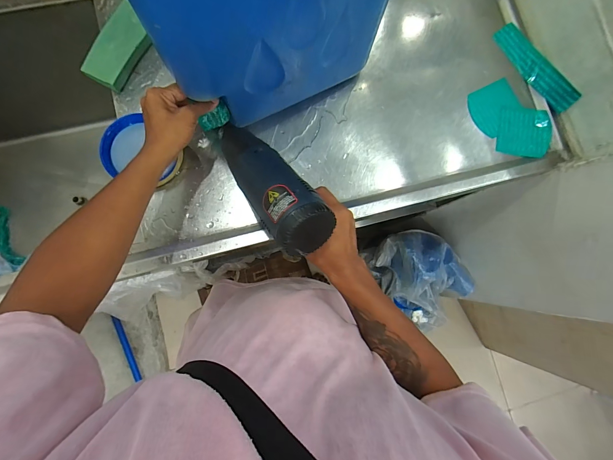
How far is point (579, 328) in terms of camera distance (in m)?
0.867

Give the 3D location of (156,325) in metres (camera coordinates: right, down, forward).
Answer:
(-0.667, 0.423, 1.290)

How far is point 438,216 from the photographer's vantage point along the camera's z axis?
101.5 centimetres

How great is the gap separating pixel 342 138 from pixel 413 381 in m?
0.402

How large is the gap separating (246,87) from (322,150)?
0.179m

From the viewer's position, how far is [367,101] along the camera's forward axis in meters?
0.556

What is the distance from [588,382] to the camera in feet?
3.021

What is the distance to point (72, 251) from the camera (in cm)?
29.7

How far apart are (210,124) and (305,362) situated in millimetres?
387

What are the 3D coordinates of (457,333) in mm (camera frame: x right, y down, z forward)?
(743, 515, 1468)

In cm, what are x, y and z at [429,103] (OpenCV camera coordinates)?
(23.2, -24.0, 56.4)

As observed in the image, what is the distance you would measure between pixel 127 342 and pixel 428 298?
1161 millimetres

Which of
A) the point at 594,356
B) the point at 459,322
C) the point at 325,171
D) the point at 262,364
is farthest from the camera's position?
the point at 459,322

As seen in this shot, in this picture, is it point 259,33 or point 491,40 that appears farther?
point 491,40

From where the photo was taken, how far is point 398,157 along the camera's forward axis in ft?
1.778

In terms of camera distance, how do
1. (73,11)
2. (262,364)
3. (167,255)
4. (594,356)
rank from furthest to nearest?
(594,356) > (73,11) > (167,255) > (262,364)

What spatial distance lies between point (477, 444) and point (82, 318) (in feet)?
1.293

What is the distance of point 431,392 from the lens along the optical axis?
351 millimetres

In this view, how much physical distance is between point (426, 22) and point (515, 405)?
6.118ft

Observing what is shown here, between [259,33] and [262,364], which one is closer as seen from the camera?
[262,364]

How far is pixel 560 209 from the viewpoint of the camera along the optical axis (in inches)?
22.88

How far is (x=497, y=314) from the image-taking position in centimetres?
121.2

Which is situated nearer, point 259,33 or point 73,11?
point 259,33
